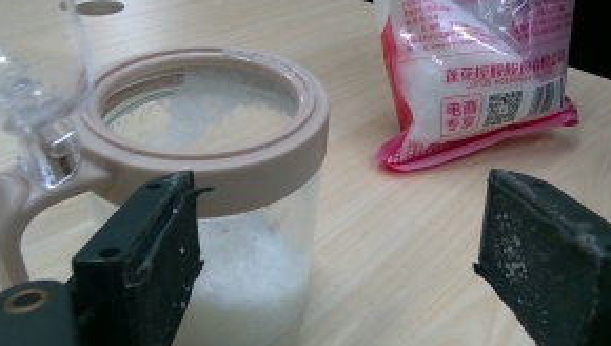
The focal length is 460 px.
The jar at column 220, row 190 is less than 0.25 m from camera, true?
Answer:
yep
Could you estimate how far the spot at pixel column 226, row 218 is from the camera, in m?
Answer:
0.124 m
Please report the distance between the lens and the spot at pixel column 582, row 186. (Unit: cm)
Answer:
27.5 cm
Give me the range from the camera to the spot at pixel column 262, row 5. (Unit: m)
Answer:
0.505 m
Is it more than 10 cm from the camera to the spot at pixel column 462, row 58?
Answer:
yep
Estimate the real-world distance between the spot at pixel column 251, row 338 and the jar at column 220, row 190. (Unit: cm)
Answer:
7.4 cm
